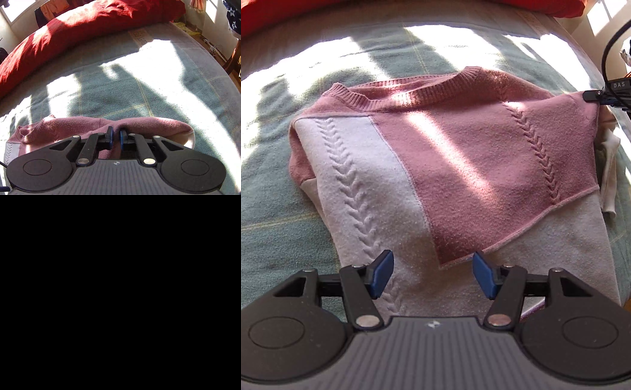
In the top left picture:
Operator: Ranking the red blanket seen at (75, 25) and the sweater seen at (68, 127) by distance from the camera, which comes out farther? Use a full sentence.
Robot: For the red blanket seen at (75, 25) versus the sweater seen at (68, 127), the deeper object is the red blanket.
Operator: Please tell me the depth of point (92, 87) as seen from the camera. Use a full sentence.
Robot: The camera's distance to point (92, 87) comes out to 0.298 m.
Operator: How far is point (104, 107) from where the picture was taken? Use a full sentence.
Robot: Relative to the camera, point (104, 107) sits at a depth of 0.261 m.
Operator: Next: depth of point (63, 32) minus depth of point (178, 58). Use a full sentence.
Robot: The depth offset of point (63, 32) relative to point (178, 58) is 0.075 m.
